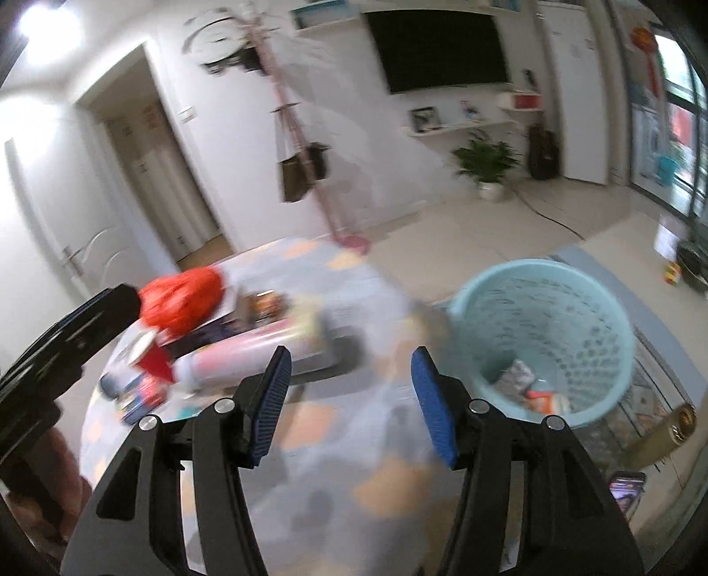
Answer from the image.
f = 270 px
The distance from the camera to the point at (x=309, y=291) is 33.2 cm.
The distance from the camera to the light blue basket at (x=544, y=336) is 40.8 cm.
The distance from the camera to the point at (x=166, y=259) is 216.9 cm.
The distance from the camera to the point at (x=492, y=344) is 44.0 cm.
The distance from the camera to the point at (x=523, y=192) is 180.4 cm.
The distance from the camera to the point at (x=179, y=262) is 295.0 cm.
